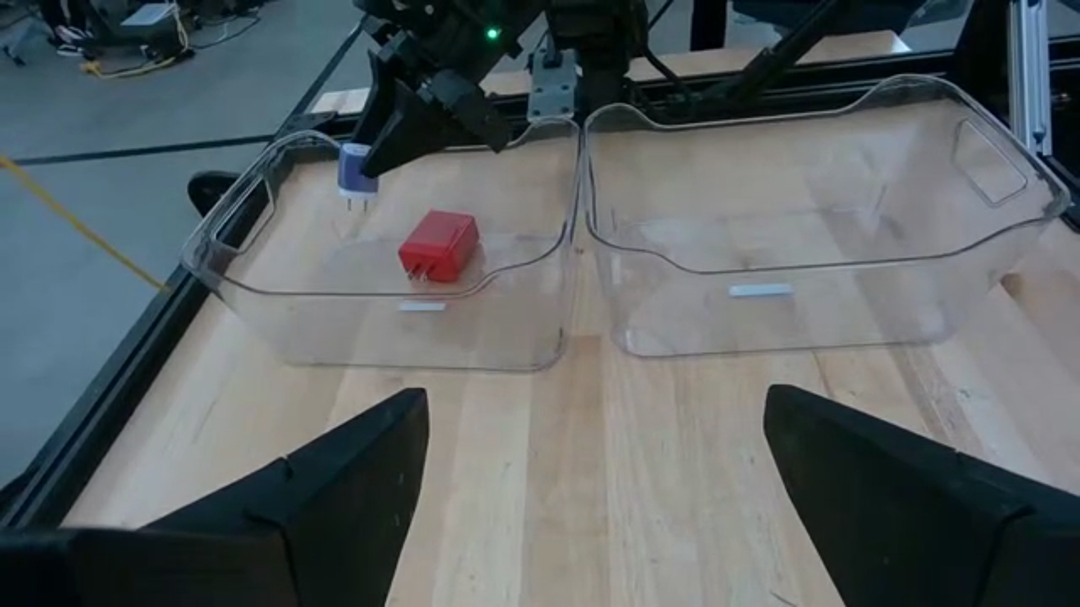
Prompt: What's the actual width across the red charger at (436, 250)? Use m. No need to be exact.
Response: About 0.06m

